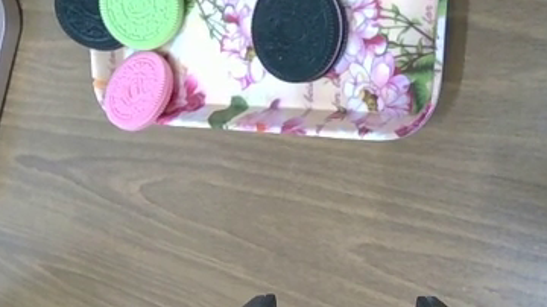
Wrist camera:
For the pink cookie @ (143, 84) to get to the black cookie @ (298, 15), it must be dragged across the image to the right.
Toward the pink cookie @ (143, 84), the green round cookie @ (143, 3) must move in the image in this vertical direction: down.
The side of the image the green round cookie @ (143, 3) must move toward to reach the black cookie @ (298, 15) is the right.
